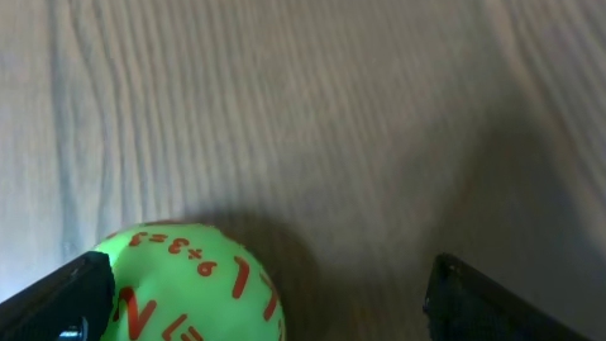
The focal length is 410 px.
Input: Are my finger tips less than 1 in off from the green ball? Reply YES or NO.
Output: YES
